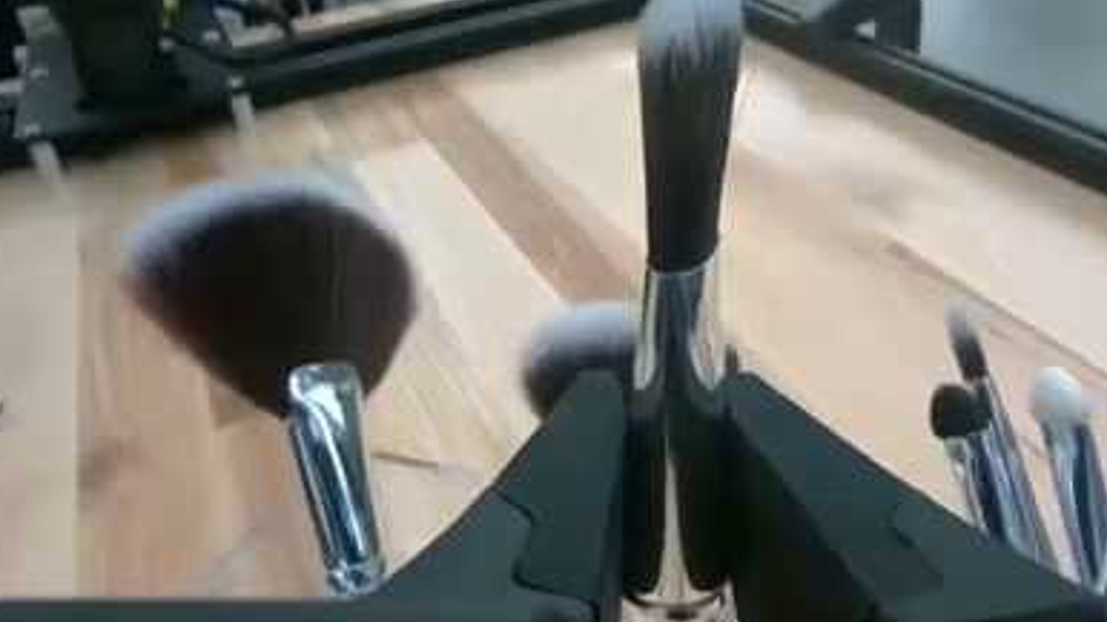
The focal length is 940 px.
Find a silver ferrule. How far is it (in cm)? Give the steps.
Pixel: (1071, 442)
Edge pixels: (1066, 426), (1098, 572)
Size in the image = sqrt((1098 - 1066)^2 + (572 - 426)^2) = 149 px
True size ≈ 1.8 cm
Distance from the camera = focal length * true size / size in the image = 940 * 1.8 / 149 = 11.4 cm
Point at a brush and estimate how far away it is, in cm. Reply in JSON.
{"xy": [268, 265], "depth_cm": 16.2}
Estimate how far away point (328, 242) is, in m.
0.17
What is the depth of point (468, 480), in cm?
28.1
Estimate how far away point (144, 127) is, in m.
0.52
